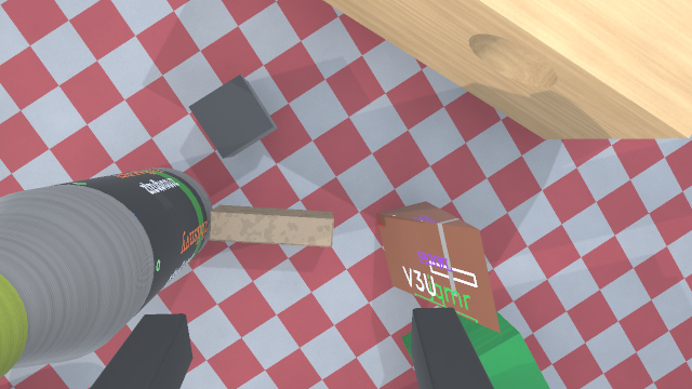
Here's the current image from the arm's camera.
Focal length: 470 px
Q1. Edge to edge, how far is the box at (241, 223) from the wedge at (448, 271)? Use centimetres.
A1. 2.3

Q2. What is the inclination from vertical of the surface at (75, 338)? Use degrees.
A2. 22

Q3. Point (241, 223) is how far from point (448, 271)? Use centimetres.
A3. 9.7

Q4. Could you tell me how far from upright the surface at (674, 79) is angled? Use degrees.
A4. 90

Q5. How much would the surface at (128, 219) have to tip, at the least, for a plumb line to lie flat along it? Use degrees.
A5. 0

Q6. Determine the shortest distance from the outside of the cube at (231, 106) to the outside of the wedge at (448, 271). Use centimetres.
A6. 6.8

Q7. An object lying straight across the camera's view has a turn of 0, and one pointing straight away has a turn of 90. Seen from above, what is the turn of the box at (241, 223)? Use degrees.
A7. 4

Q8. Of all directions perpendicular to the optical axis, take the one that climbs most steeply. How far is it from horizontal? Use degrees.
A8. 8

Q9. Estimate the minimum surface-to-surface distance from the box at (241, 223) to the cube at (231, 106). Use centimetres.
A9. 2.5

